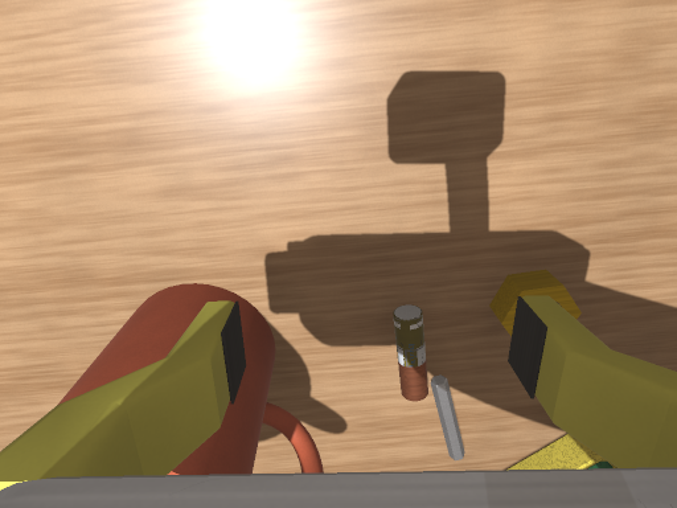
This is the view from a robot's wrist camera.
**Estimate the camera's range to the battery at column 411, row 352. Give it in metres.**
0.205

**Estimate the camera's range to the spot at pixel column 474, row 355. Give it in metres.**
0.224

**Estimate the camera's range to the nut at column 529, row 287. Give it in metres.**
0.191

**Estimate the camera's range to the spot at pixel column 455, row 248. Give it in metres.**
0.199

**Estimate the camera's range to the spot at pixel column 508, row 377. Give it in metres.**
0.230

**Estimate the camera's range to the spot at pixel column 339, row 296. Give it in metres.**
0.209

